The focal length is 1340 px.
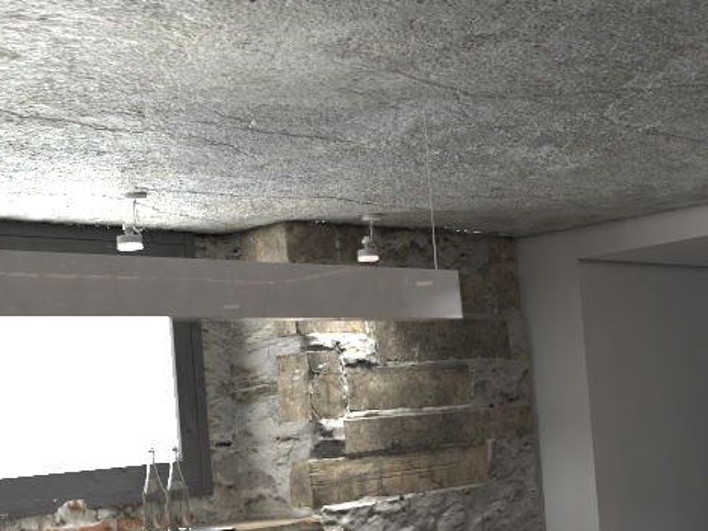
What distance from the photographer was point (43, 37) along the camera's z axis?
2.53m

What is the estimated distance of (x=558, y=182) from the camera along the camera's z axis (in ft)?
14.8

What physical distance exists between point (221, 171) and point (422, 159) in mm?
582

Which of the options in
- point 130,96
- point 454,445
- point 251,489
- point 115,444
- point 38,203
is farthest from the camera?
point 454,445

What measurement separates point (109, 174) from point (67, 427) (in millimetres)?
1103

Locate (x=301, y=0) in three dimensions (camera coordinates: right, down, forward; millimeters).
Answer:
(-89, -462, 2412)

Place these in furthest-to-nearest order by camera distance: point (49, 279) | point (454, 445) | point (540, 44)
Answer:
point (454, 445)
point (540, 44)
point (49, 279)

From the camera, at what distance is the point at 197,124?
10.9 feet

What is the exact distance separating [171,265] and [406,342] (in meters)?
2.77

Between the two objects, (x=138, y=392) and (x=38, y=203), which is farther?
(x=138, y=392)

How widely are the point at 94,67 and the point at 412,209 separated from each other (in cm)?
225

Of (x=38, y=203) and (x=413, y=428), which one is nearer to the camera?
(x=38, y=203)

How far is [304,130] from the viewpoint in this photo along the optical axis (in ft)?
11.3

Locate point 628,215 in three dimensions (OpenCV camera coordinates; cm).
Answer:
(111, -20, 542)

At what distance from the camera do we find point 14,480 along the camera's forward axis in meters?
4.36

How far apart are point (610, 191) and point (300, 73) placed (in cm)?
214

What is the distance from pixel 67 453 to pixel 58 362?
1.01 ft

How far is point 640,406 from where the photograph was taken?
5.85 metres

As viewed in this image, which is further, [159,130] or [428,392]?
[428,392]

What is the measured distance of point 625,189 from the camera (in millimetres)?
4762

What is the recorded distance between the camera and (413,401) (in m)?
5.23

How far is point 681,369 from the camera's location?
6.14m

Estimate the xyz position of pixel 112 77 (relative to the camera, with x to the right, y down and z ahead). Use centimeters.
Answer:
(-49, -38, 284)
